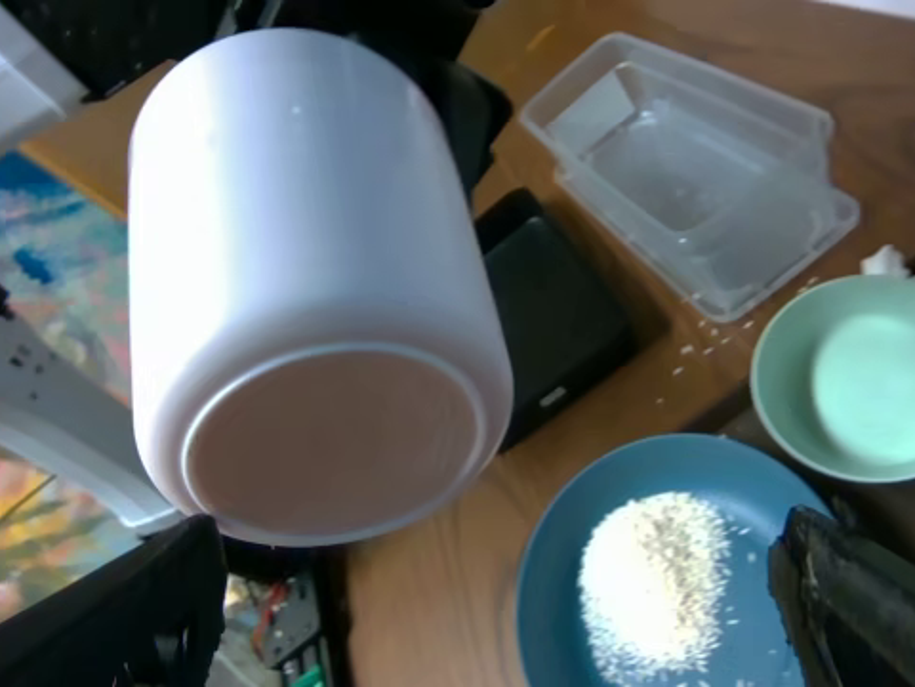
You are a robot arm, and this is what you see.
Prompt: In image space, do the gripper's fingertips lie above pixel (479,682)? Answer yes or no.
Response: Yes.

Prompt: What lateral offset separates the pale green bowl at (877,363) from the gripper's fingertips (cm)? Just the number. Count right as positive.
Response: +24.0

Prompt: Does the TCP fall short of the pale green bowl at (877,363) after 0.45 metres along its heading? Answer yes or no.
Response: No.

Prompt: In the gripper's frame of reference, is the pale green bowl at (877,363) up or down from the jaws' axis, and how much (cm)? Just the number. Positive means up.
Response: -10.0

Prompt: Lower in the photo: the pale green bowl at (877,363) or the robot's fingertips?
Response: The robot's fingertips.

